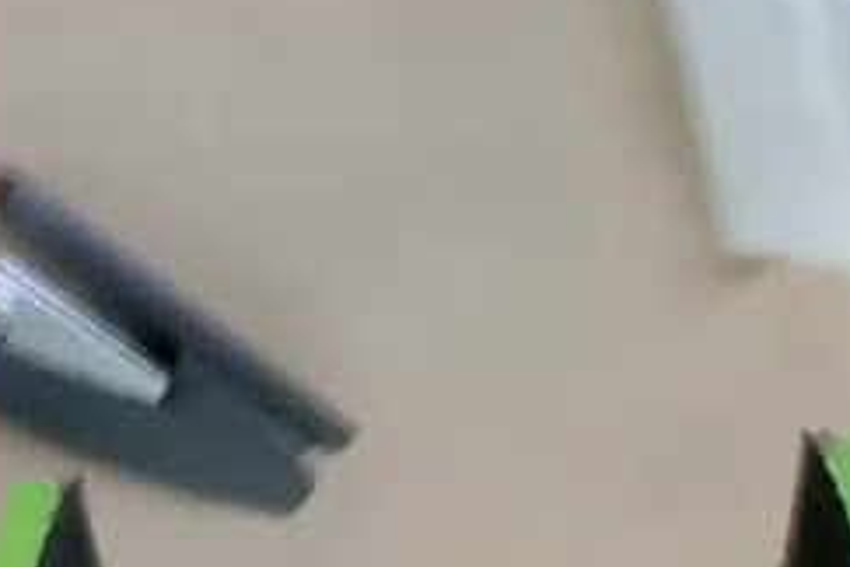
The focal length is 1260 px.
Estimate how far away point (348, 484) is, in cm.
37.8
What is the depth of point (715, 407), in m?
0.454
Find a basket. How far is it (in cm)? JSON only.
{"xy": [743, 5], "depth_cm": 42.0}
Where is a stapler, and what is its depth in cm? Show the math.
Location: (120, 365)
Opposite edges: (92, 458), (175, 292)
Size in the image = sqrt((175 - 92)**2 + (458 - 292)**2) = 186 px
Real size ~ 4.8 cm
Distance = focal length * real size / size in the image = 1260 * 4.8 / 186 = 32.5 cm
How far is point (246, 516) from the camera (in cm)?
36.1
